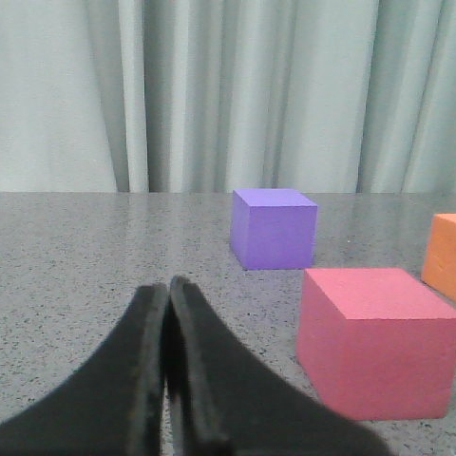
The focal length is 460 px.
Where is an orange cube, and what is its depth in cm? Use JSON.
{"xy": [450, 257], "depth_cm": 37.0}
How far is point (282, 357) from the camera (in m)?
0.290
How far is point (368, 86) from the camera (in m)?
0.654
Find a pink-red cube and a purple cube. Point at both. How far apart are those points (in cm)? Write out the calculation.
Pink-red cube: at (379, 338), depth: about 22.7 cm
Purple cube: at (272, 229), depth: about 40.8 cm
Offset in the image plane: about 4.5 cm
Depth offset = 40.8 - 22.7 = 18.1 cm
Total distance = sqrt(offset in the image plane^2 + depth offset^2) = sqrt(4.5^2 + 18.1^2) = 18.7 cm
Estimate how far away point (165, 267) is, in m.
0.418
